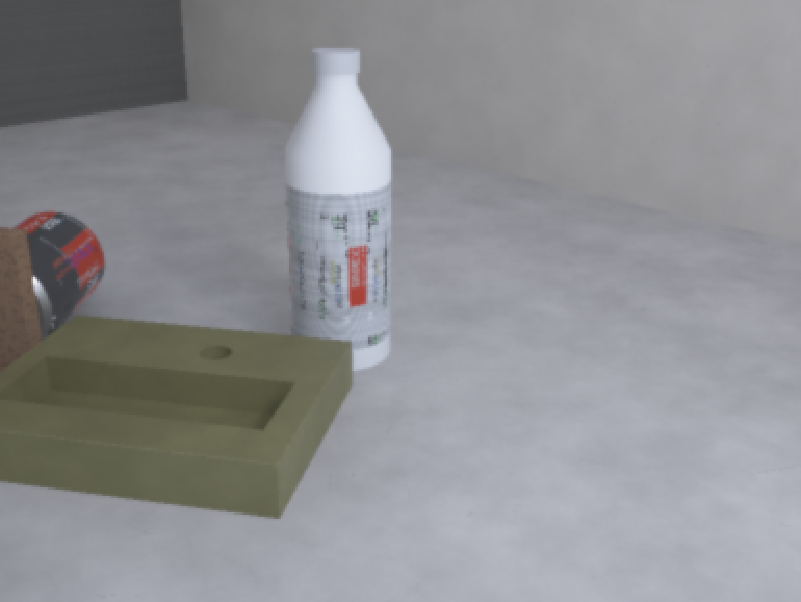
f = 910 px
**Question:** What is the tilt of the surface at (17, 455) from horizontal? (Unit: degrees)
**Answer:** 90 deg

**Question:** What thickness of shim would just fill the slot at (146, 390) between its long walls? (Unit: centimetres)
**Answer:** 5.4 centimeters

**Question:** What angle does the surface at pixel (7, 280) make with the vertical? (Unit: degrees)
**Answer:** 1 deg

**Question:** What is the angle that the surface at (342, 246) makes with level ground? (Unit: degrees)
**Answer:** 90 deg

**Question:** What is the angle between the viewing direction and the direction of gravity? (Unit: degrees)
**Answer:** 67 deg

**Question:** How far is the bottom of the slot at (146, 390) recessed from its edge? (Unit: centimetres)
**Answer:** 2.3 centimeters

